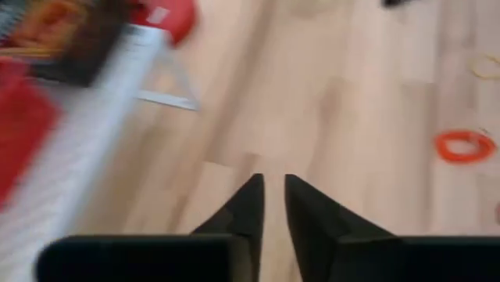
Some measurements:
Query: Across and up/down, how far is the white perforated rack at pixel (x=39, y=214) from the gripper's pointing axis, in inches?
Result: 6.5 to the left, 2.2 down
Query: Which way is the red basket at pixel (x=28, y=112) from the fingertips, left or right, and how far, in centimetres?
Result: 17.2 to the left
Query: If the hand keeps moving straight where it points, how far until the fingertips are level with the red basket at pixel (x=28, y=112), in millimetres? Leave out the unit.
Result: 81
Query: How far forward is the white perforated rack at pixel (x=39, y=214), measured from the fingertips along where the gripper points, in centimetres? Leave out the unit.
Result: 5.7
